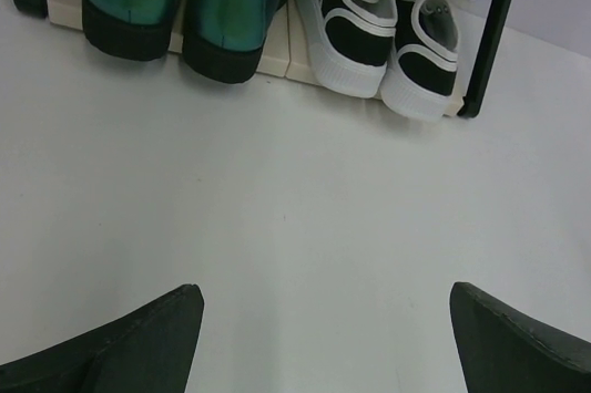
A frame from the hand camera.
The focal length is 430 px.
How far past the fingertips, in the pointing direction, is the black-and-white sneaker at [349, 11]? Tell me briefly.
Close to 348 millimetres.

The green shoe at [128, 6] is how far from the camera? Tell me briefly.
It's roughly 346 millimetres from the lens.

From the wrist camera view, is the black-and-white sneaker at [349, 11] on the gripper's left side? Reply YES or NO.
NO.

